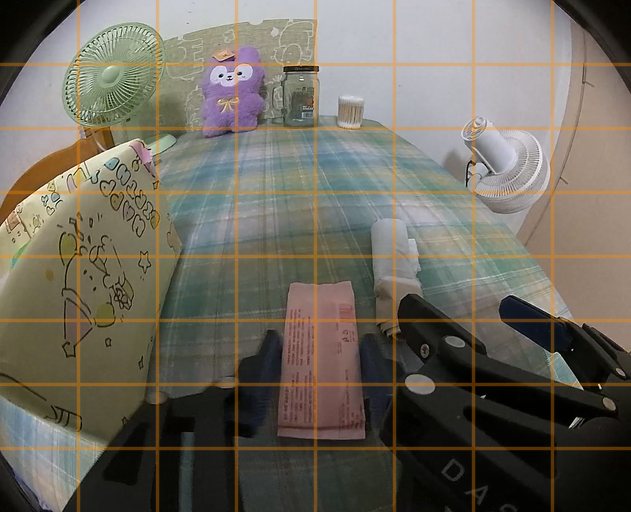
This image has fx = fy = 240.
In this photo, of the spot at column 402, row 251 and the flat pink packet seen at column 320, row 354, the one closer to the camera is the flat pink packet seen at column 320, row 354.
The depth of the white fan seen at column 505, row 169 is 46.3 cm.
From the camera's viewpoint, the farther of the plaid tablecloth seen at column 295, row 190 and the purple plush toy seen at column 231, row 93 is the purple plush toy.
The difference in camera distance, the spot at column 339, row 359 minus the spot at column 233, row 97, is -25.3 cm.
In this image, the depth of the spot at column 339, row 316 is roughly 13.1 cm.
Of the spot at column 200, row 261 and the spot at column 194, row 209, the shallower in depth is the spot at column 200, row 261.
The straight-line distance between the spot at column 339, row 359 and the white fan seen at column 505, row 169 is 69.1 cm.
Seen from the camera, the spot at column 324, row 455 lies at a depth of 8.8 cm.
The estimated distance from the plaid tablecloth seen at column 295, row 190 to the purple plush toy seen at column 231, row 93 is 33.6 cm.
